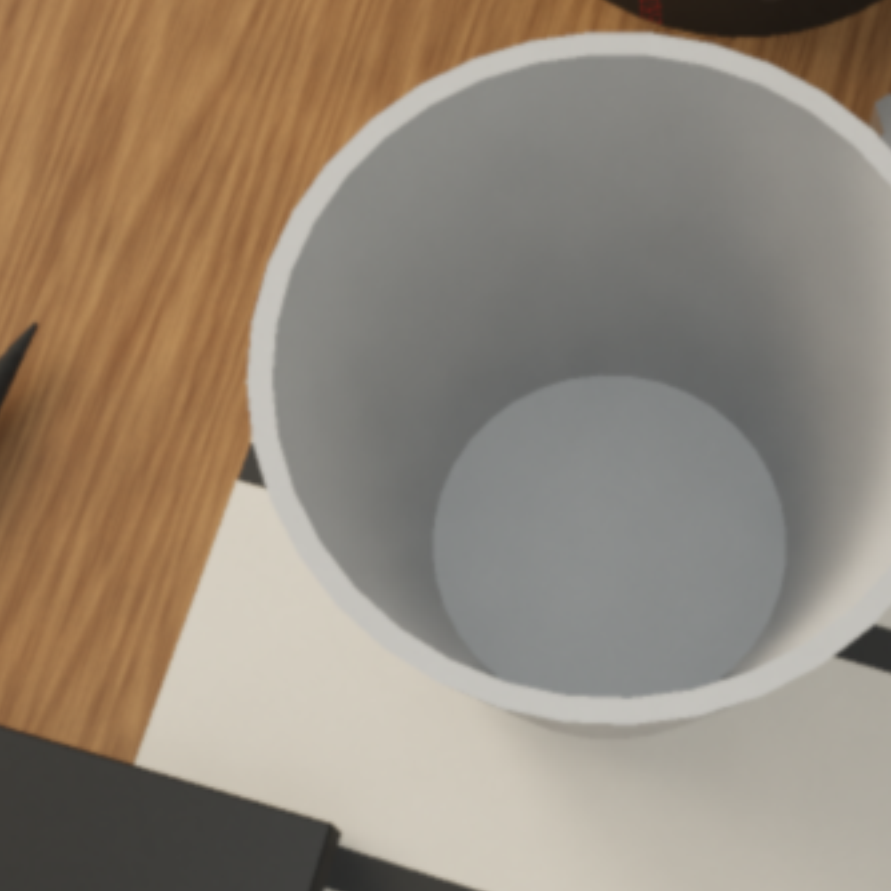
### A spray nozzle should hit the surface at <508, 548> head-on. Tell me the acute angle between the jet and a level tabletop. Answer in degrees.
90

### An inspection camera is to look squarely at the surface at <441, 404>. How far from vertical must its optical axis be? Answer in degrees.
81

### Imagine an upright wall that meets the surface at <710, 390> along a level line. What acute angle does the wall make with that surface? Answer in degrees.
10

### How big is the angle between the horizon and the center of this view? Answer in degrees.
72

